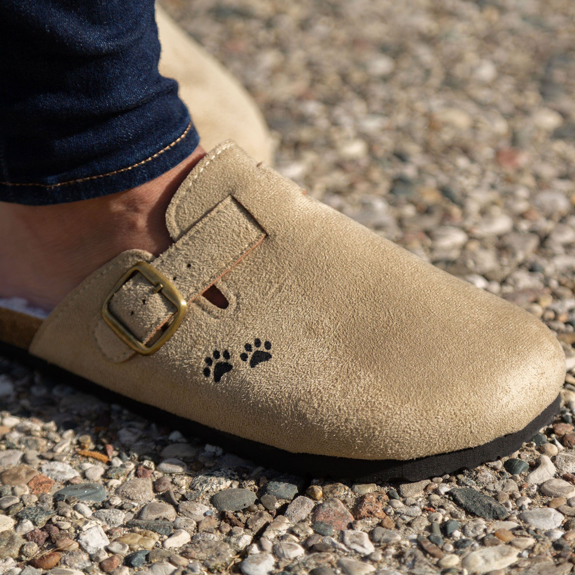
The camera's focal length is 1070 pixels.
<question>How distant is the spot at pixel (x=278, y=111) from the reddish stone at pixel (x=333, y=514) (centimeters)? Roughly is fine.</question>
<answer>33 centimeters</answer>
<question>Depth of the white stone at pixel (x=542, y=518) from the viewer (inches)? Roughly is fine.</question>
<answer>13 inches</answer>
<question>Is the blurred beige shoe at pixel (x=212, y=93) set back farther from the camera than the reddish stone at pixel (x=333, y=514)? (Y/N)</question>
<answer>Y</answer>
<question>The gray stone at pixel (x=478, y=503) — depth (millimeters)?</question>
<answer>342 millimeters</answer>
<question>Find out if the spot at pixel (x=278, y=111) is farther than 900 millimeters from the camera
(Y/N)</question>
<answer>N</answer>
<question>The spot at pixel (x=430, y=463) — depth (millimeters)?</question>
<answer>345 millimeters</answer>
